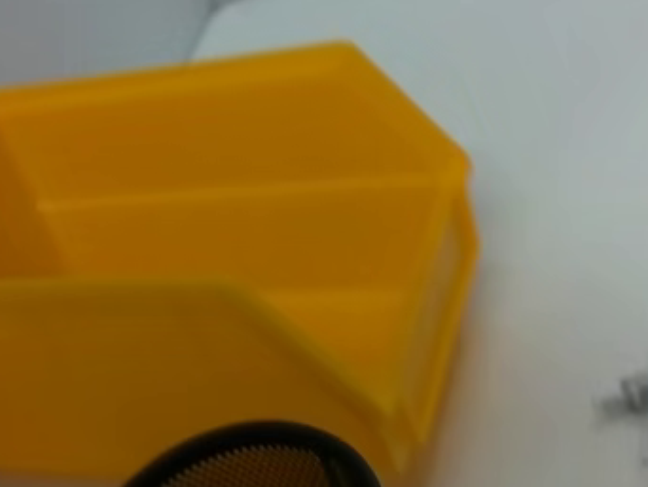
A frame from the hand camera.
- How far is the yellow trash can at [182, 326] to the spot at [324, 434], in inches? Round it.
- Around 3 in.
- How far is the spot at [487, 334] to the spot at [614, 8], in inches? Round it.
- Around 10 in.
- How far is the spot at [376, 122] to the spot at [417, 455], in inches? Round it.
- Around 5 in.
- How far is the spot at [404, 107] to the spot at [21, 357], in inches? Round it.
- Around 7 in.
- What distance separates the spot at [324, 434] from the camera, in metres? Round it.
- Looks like 0.31 m.
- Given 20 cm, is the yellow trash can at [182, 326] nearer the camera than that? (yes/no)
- no
